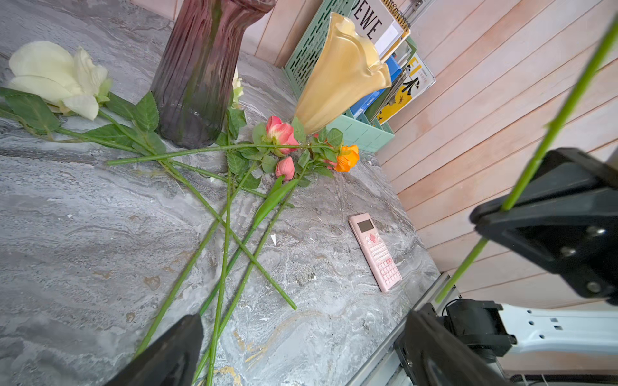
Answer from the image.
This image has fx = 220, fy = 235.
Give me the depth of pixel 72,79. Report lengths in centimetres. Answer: About 23.7 cm.
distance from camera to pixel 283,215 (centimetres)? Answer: It's about 38.7 cm away.
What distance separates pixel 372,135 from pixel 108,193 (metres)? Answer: Roughly 0.636 m.
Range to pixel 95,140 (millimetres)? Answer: Close to 260 mm.
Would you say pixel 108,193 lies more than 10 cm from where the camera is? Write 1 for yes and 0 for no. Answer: 1
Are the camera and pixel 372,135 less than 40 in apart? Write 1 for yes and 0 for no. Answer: 1
